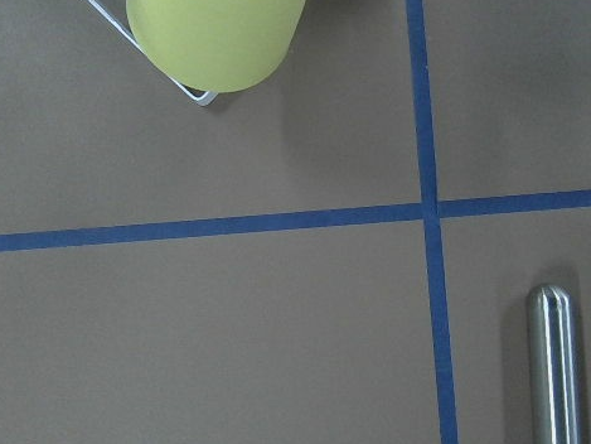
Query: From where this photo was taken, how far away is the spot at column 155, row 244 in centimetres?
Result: about 35.0 cm
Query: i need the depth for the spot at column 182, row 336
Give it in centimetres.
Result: about 34.8 cm
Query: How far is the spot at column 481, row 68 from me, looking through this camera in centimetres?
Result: about 34.2 cm
